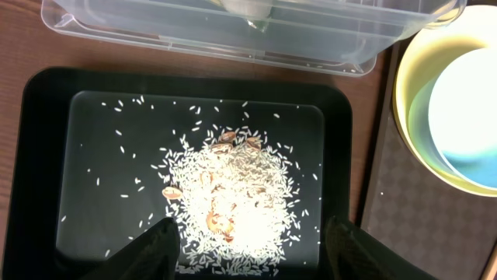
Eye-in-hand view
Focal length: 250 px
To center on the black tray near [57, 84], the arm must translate left.
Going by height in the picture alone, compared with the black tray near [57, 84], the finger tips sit lower.
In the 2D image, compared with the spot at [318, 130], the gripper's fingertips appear lower.
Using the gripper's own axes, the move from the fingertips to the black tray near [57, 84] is 16.7 cm to the left, 2.1 cm up and 14.5 cm forward.
